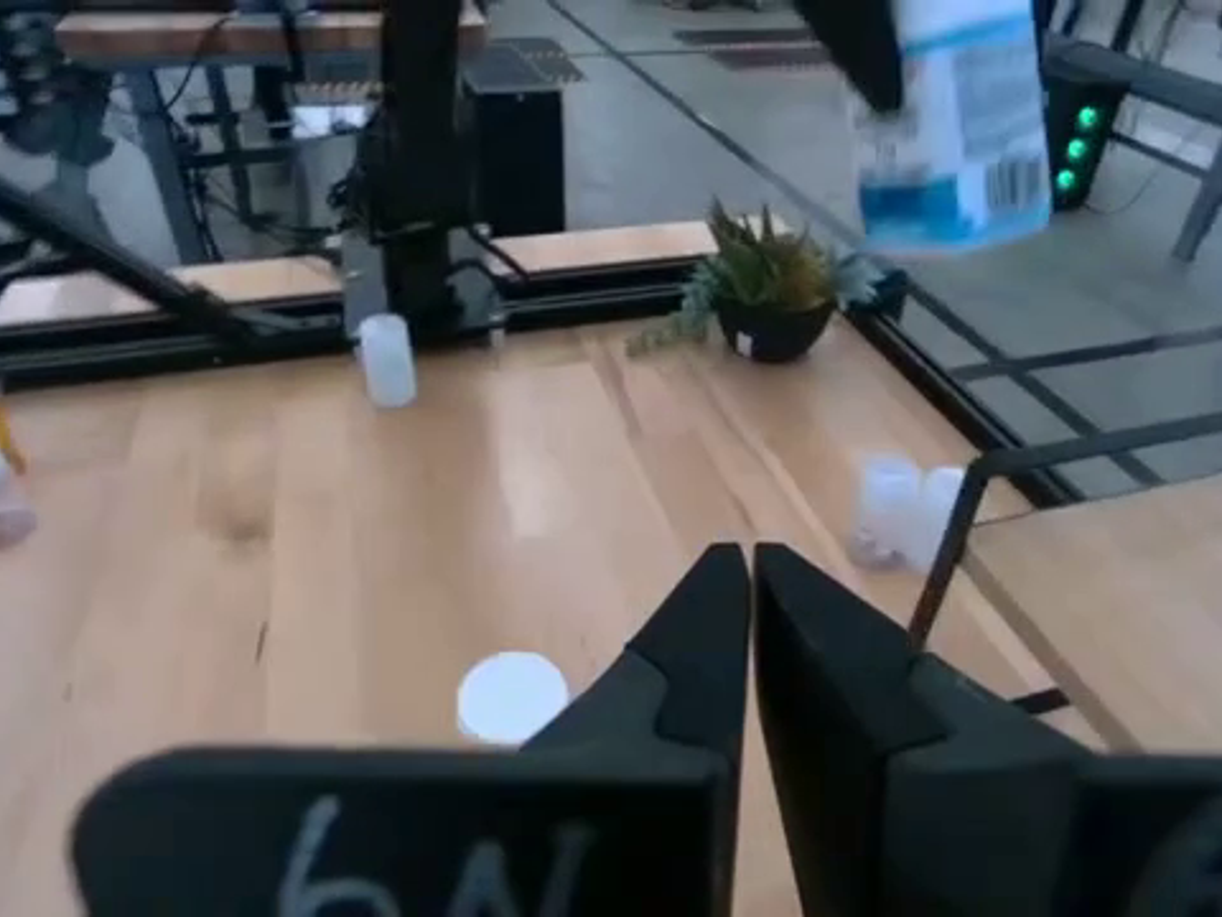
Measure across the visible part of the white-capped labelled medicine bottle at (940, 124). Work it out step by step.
Actual size ≈ 4.8 cm
Edges: (853, 132), (1043, 116)
Apparent size = √((1043 − 853)² + (132 − 116)²) = 191 px
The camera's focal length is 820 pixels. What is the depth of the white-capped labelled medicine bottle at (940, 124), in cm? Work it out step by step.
Depth = focal length × actual size ÷ apparent size = 820 × 4.8 ÷ 191 = 20.6 cm
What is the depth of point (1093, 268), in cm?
297.0
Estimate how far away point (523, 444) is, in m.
0.582
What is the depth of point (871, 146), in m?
0.223
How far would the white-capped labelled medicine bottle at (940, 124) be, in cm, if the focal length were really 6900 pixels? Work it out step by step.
Depth = focal length × actual size ÷ apparent size = 6900 × 4.8 ÷ 191 = 173.4 cm
